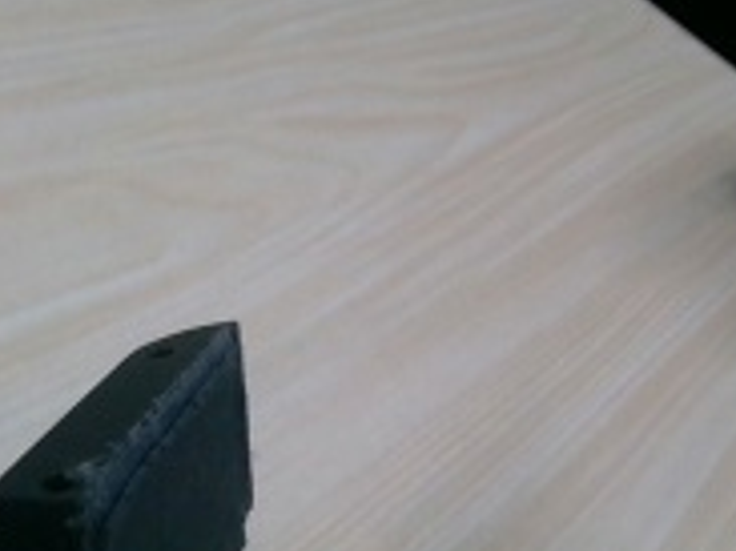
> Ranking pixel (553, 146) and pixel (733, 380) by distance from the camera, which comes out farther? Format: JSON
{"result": "pixel (553, 146)"}
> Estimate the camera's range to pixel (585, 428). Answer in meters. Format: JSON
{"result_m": 0.211}
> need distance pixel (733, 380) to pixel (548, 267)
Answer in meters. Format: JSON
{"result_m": 0.066}
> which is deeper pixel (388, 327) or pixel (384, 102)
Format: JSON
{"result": "pixel (384, 102)"}
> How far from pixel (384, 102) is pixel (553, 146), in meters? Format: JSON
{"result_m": 0.065}
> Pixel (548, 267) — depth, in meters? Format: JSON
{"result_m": 0.254}
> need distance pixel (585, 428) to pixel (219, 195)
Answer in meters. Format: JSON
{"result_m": 0.108}
